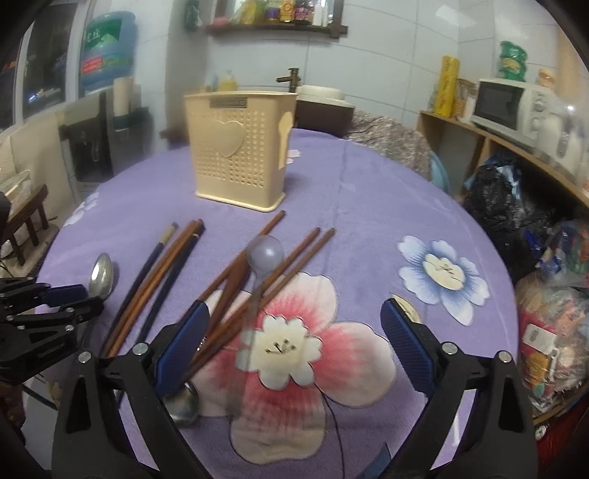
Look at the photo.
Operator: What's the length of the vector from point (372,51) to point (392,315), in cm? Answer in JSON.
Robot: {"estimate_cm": 136.5}
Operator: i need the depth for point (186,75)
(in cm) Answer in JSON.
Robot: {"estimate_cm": 84.0}
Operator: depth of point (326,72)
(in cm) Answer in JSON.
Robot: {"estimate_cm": 98.5}
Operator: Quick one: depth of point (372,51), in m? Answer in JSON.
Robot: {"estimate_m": 0.865}
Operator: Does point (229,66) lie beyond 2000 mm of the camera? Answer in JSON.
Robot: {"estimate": false}
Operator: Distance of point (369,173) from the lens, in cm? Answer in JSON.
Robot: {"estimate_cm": 45.7}
